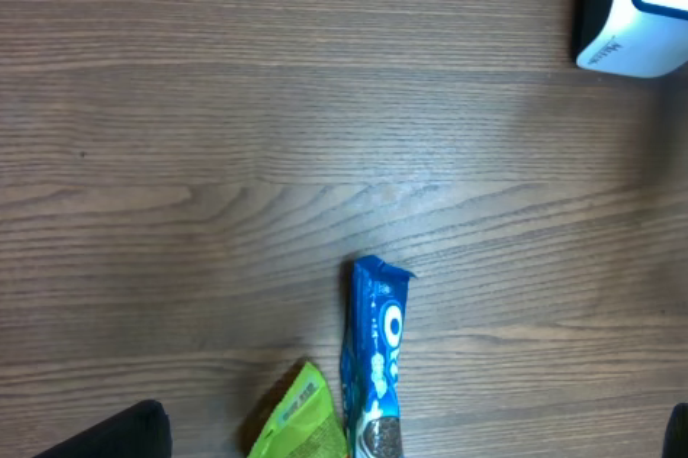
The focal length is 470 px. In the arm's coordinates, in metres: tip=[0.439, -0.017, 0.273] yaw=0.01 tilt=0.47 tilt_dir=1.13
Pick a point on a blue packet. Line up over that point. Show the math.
Blue packet: pixel (378, 280)
Spot straight below the gripper: (332, 291)
Error right in the image ≈ 0.028 m
Error up in the image ≈ 0.012 m
Image right, in the arm's axes = (cos(yaw), sin(yaw)) = (cos(0.01), sin(0.01)) = (1.000, 0.010)
Image up, in the arm's axes = (-sin(yaw), cos(yaw)) = (-0.010, 1.000)
Move = error right × image right + error up × image up = 0.028 × (1.000, 0.010) + 0.012 × (-0.010, 1.000) = (0.028, 0.012) m
New position = tip + move = (0.439, -0.017) + (0.028, 0.012) = (0.467, -0.005) m
Distance to move = √(0.028² + 0.012²) = 0.030 m
Already lined up (within 0.02 m)? 0.030 ≥ 0.02, so no
